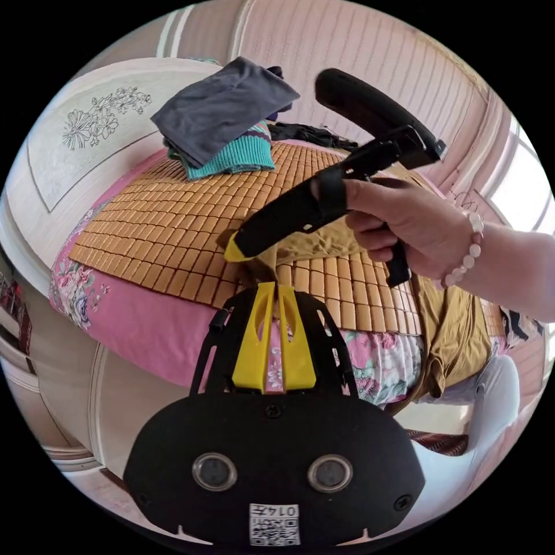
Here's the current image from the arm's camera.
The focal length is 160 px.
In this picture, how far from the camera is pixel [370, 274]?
30.0 centimetres

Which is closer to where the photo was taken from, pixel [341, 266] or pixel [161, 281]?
pixel [161, 281]

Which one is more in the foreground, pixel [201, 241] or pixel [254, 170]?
pixel [201, 241]

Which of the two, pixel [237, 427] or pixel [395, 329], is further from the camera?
pixel [395, 329]

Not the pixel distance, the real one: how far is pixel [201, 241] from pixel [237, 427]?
29.5 centimetres

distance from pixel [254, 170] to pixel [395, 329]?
55.8 centimetres

